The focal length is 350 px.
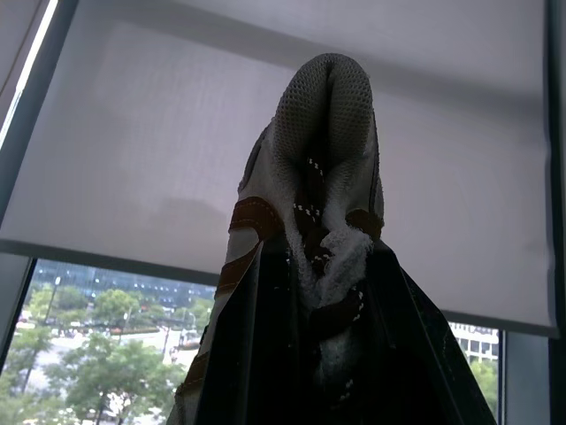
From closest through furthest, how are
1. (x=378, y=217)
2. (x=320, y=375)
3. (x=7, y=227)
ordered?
(x=320, y=375) → (x=378, y=217) → (x=7, y=227)

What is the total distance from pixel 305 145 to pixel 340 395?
0.06 meters

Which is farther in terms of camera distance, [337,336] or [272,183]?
[272,183]

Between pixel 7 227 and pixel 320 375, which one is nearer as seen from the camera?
pixel 320 375

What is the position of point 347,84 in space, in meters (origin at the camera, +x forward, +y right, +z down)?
(0.084, 0.015, -0.030)

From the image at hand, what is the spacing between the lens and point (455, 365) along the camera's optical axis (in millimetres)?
62

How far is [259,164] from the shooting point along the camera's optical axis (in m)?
0.10

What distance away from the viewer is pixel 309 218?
8.4cm

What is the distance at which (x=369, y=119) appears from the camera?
0.286 feet

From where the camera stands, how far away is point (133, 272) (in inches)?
32.40

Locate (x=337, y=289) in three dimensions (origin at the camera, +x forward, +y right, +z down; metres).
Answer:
(0.071, 0.011, 0.016)

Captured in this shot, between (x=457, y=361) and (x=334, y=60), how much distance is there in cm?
7.2

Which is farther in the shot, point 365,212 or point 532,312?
point 532,312

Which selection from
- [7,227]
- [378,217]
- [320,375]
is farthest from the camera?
[7,227]

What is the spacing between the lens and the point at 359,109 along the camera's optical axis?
85 mm

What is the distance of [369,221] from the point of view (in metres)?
0.09

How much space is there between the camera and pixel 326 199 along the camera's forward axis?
0.287ft

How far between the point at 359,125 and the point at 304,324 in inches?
1.94

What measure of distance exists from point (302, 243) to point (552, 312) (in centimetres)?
110.8

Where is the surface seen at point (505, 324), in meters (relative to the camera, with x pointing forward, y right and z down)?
(0.879, 0.568, 0.296)

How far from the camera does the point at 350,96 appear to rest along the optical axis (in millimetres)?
84

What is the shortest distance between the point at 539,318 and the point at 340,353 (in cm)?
108.0
